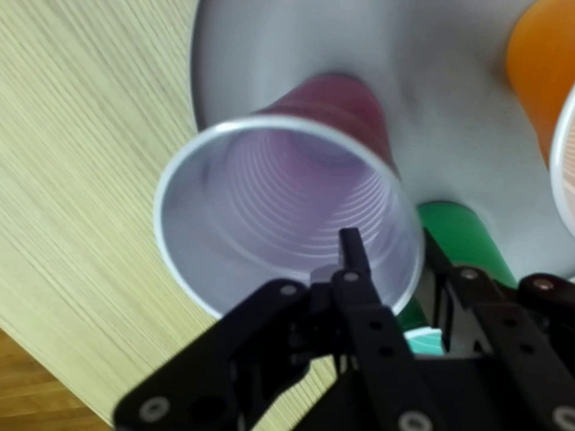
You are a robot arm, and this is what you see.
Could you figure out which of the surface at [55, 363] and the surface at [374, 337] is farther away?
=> the surface at [55, 363]
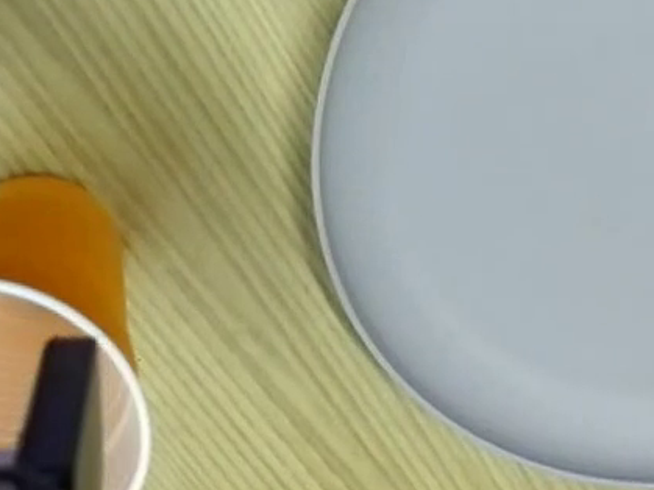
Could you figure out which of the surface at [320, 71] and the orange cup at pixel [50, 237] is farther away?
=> the surface at [320, 71]
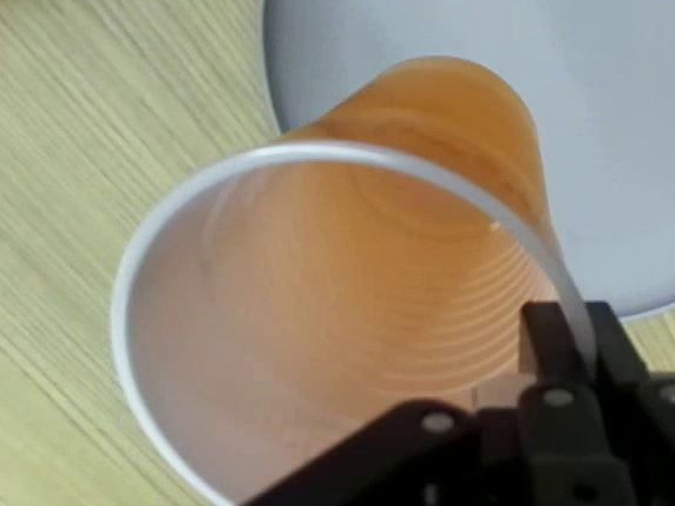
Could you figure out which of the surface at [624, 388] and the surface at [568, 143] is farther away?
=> the surface at [568, 143]
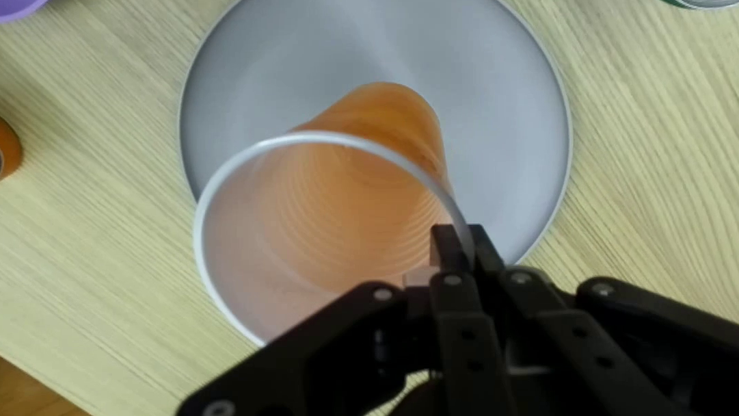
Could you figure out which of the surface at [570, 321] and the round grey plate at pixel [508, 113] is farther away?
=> the round grey plate at pixel [508, 113]
